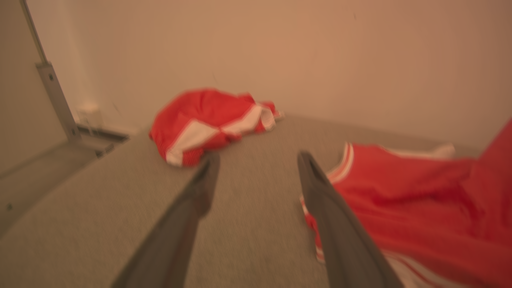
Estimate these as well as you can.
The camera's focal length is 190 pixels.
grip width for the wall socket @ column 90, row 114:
9.5 centimeters
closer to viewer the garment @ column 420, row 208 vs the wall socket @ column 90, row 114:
The garment
